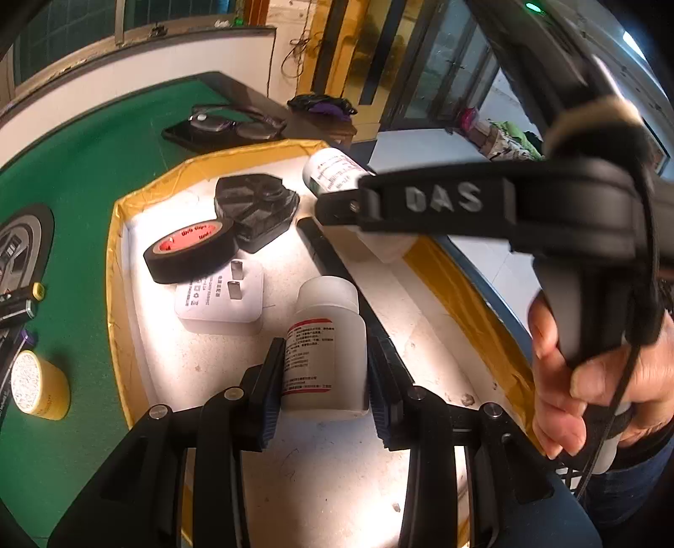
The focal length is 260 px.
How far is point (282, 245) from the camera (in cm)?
18.5
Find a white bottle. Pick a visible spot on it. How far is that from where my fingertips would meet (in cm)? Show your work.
Where the fingertips would meet: at (323, 346), depth ≈ 13.1 cm
White bottle: at (326, 343), depth ≈ 9.4 cm
Forward = object depth − fingertip depth = 9.4 − 13.1 = -3.7 cm
Right of the fingertips ≈ 0.1 cm
Down from the fingertips ≈ -1.1 cm
Straight-line distance = √(forward² + right² + down²) = √((-3.7)² + 0.1² + (-1.1)²) = 3.9 cm
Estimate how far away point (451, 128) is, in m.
2.888
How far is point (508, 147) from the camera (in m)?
2.473
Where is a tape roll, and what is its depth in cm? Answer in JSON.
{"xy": [197, 250], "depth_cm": 13.2}
